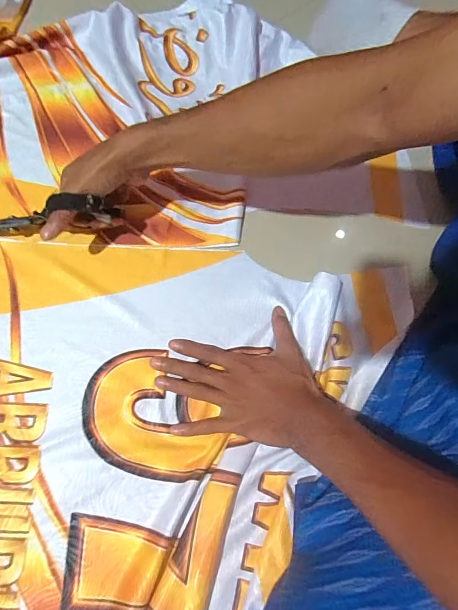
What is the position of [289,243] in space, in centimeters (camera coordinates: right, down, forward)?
(7.5, -7.9, 53.2)

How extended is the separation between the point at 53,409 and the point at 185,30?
57.7 centimetres

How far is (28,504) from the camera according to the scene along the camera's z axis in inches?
13.71

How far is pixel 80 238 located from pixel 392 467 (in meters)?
0.41

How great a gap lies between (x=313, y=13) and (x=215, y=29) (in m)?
0.23

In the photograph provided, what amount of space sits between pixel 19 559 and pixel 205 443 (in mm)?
212

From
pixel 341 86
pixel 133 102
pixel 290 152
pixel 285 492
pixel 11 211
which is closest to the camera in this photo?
pixel 341 86

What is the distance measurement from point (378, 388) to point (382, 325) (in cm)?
7.8

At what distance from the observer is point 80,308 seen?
1.414 feet

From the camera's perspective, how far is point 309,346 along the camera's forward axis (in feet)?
1.48

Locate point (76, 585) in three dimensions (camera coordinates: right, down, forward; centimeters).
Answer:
(-14.7, 26.9, 33.2)

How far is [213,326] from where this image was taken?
1.480ft

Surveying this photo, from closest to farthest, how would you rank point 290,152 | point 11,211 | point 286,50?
point 290,152
point 11,211
point 286,50

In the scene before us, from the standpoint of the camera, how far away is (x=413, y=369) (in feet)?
1.47

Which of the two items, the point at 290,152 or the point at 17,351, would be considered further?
the point at 17,351

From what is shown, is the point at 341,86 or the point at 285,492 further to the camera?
the point at 285,492

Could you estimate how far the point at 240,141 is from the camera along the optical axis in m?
0.34

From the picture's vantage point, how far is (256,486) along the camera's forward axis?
39.0 centimetres

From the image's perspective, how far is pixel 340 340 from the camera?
0.45m

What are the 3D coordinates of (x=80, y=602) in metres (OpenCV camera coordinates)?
(-0.141, 0.281, 0.326)

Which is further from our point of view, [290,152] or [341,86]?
[290,152]

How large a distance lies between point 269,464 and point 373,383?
14.6 centimetres

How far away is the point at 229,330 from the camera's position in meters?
0.45
